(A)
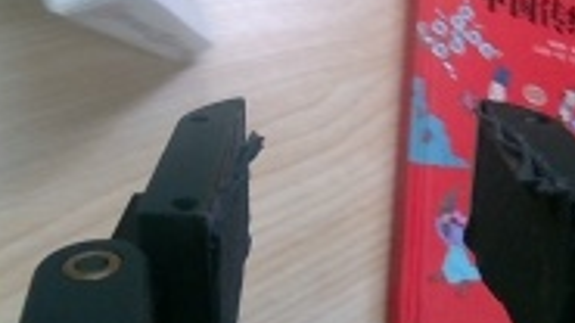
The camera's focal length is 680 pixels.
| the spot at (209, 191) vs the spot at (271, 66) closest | the spot at (209, 191) |
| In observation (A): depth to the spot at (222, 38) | 10.3 inches |
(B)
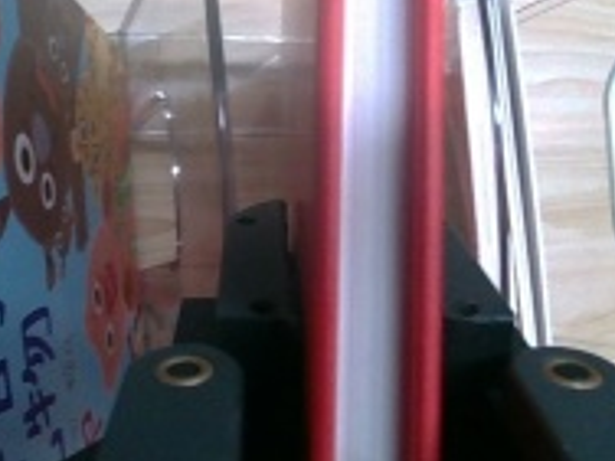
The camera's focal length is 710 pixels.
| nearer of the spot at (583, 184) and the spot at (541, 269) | the spot at (541, 269) |
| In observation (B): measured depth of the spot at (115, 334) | 9.3 inches |
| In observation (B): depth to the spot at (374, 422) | 2.8 inches |
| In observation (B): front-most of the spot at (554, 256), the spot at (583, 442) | the spot at (583, 442) |
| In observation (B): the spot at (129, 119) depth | 11.0 inches |
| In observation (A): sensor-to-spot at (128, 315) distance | 2.6 inches |
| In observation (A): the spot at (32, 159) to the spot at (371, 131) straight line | 5.3 inches |
